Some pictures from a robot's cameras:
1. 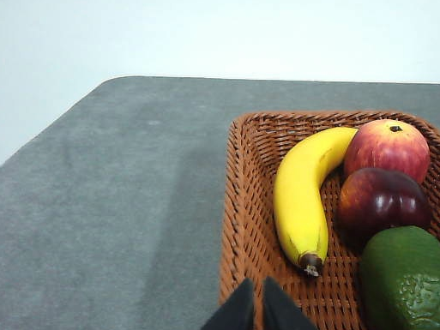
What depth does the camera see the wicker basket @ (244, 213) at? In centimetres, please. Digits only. 25.5
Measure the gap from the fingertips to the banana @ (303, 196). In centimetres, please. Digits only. 17.3
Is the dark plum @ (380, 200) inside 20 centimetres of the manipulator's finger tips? Yes
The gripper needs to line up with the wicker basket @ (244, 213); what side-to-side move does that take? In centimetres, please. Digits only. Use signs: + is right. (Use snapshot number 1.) -1.0
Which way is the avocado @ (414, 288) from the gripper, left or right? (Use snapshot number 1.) right
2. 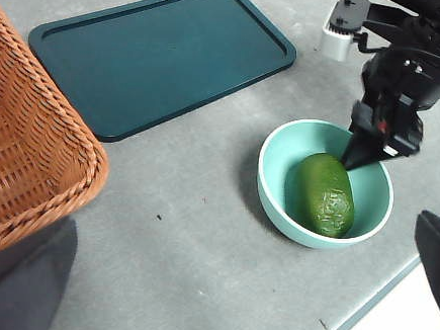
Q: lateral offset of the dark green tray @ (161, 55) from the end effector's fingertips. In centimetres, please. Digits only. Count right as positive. -9.6
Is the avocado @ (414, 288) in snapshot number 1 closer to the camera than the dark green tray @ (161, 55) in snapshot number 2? Yes
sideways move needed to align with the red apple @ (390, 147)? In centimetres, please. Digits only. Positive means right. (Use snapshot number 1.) 10.5
